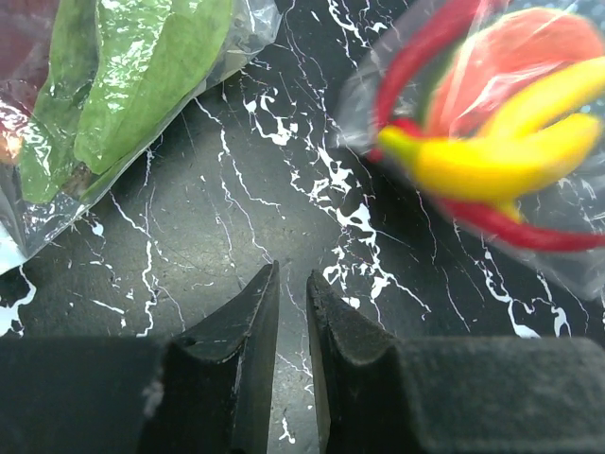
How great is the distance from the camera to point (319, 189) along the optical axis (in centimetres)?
26.7

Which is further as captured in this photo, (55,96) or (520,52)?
(520,52)

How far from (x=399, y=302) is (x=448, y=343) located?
9.72 inches

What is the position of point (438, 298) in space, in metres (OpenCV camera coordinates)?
(0.109, 0.052, 0.281)

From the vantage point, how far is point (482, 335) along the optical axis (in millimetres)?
288

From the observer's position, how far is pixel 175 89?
7.01 inches

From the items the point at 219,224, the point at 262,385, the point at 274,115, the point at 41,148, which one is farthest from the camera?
the point at 274,115

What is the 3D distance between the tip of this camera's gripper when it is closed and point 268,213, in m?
0.106

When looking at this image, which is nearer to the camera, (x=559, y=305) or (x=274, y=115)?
(x=274, y=115)

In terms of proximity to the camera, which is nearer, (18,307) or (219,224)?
(18,307)

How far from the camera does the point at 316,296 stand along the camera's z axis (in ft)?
0.361

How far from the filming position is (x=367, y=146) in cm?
29.0

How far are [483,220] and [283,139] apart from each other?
0.142 metres

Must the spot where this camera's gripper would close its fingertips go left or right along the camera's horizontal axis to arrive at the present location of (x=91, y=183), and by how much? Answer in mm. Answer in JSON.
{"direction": "left", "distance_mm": 94}

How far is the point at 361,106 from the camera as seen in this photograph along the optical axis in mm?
299

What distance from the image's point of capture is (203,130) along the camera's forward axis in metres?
0.247

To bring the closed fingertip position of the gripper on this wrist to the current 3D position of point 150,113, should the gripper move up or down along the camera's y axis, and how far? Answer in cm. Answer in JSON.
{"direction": "up", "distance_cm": 7.4}

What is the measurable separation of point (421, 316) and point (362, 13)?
0.261 m

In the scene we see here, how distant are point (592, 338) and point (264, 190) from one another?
324mm

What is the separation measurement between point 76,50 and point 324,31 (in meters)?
0.203

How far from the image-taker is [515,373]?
0.104 feet

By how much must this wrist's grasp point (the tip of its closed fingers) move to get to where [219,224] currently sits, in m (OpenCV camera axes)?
(-0.046, -0.022, 0.087)

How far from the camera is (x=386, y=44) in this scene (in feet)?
1.063

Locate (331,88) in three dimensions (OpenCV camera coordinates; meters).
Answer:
(0.028, -0.111, 0.292)

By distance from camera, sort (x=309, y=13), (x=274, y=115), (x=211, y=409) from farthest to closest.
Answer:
(x=309, y=13)
(x=274, y=115)
(x=211, y=409)

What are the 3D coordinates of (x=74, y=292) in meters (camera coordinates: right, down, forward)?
(-0.120, 0.034, 0.199)

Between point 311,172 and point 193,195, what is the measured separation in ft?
0.281
